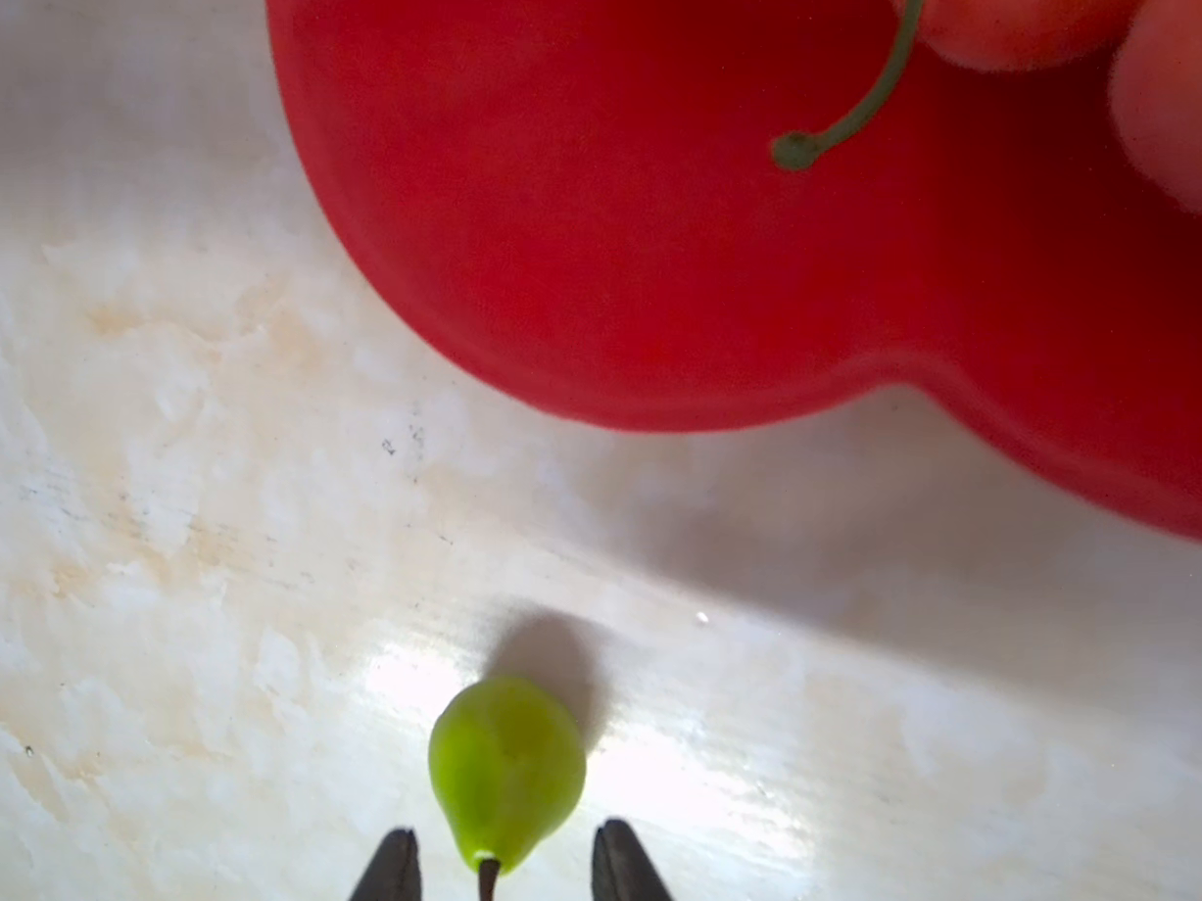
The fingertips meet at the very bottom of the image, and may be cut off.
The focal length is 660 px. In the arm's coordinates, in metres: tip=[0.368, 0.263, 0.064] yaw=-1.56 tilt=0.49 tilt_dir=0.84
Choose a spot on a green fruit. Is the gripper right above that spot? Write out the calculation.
Green fruit: at (507, 747)
Spot straight below the gripper: (565, 741)
Gap right in the picture ≈ -0.009 m
Gap up in the picture ≈ 0.000 m
Picture right, in the arm's axes = (cos(yaw), sin(yaw)) = (cos(-1.56), sin(-1.56)) = (0.011, -1.000)
Picture up, in the arm's axes = (-sin(yaw), cos(yaw)) = (1.000, 0.011)
Move = gap right × picture right + gap up × picture up = -0.009 × (0.011, -1.000) + 0.000 × (1.000, 0.011) = (0.000, 0.009) m
New position = tip + move = (0.368, 0.263) + (0.000, 0.009) = (0.368, 0.272) m
Distance to move = √(0.000² + 0.009²) = 0.009 m
Lined up (within 0.02 m)? 0.009 < 0.02, so yes
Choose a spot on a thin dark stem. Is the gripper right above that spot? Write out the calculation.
Thin dark stem: at (795, 156)
Spot straight below the gripper: (565, 741)
Gap right in the picture ≈ 0.034 m
Gap up in the picture ≈ 0.087 m
Picture right, in the arm's axes = (cos(yaw), sin(yaw)) = (cos(-1.56), sin(-1.56)) = (0.011, -1.000)
Picture up, in the arm's axes = (-sin(yaw), cos(yaw)) = (1.000, 0.011)
Move = gap right × picture right + gap up × picture up = 0.034 × (0.011, -1.000) + 0.087 × (1.000, 0.011) = (0.087, -0.033) m
New position = tip + move = (0.368, 0.263) + (0.087, -0.033) = (0.455, 0.230) m
Distance to move = √(0.087² + (-0.033)²) = 0.093 m
Lined up (within 0.02 m)? 0.093 ≥ 0.02, so no
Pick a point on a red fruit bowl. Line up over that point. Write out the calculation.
Red fruit bowl: at (541, 94)
Spot straight below the gripper: (565, 741)
Gap right in the picture ≈ 0.001 m
Gap up in the picture ≈ 0.101 m
Picture right, in the arm's axes = (cos(yaw), sin(yaw)) = (cos(-1.56), sin(-1.56)) = (0.011, -1.000)
Picture up, in the arm's axes = (-sin(yaw), cos(yaw)) = (1.000, 0.011)
Move = gap right × picture right + gap up × picture up = 0.001 × (0.011, -1.000) + 0.101 × (1.000, 0.011) = (0.101, 0.000) m
New position = tip + move = (0.368, 0.263) + (0.101, 0.000) = (0.469, 0.263) m
Distance to move = √(0.101² + 0.000²) = 0.101 m
Lined up before the move (within 0.02 m)? 0.101 ≥ 0.02, so no
